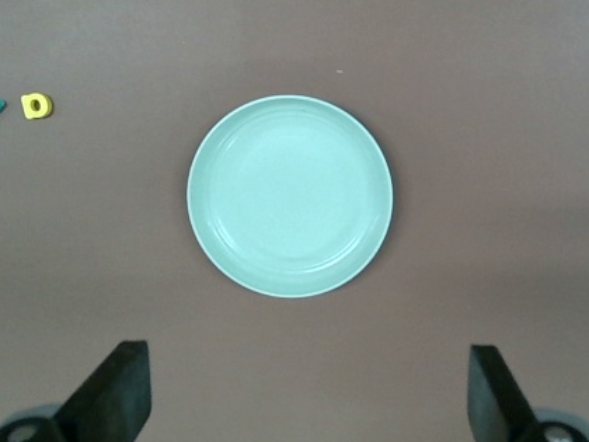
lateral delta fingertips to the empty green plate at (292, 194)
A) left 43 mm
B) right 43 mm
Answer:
A
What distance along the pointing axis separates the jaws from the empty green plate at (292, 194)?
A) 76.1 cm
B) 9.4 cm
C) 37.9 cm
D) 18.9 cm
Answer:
C
